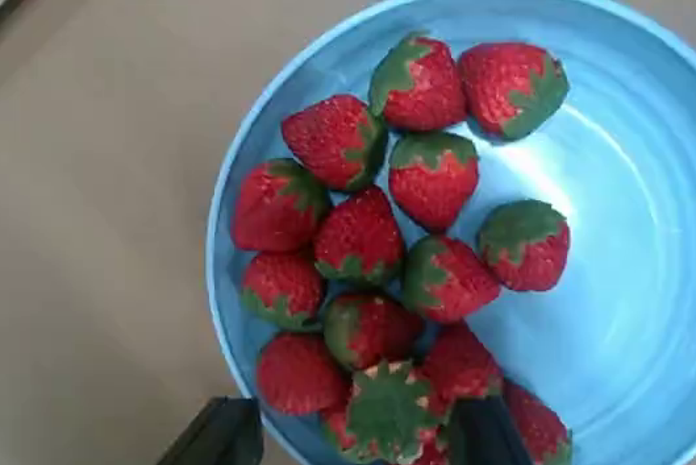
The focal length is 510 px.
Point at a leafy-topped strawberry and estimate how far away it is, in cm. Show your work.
Pixel: (416, 92)
Edges: (398, 42), (427, 129)
Span in pixels = sqrt((427 - 398)**2 + (129 - 42)**2) = 92 px
Actual span ~ 2.9 cm
Distance = focal length * actual span / span in pixels = 510 * 2.9 / 92 = 16.1 cm
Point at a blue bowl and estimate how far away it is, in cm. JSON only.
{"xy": [646, 345], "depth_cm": 19.5}
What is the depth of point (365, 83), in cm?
18.2
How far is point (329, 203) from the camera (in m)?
0.18
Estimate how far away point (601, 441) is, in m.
0.20
